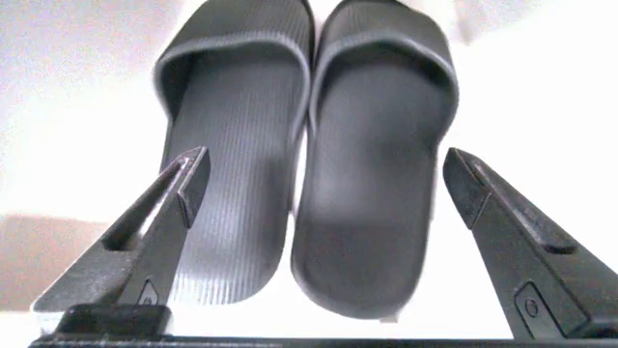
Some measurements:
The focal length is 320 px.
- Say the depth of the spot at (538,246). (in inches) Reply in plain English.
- I'd estimate 3.1 in.
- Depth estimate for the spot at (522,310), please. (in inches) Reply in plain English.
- 3.3 in, roughly.
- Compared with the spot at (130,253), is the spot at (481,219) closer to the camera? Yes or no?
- No
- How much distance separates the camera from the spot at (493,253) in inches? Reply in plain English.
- Roughly 3.7 in from the viewpoint.
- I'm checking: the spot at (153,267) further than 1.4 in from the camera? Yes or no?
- Yes
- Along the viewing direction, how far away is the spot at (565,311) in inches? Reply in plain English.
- I'd estimate 2.7 in.
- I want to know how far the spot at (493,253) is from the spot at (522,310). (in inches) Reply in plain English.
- 0.7 in
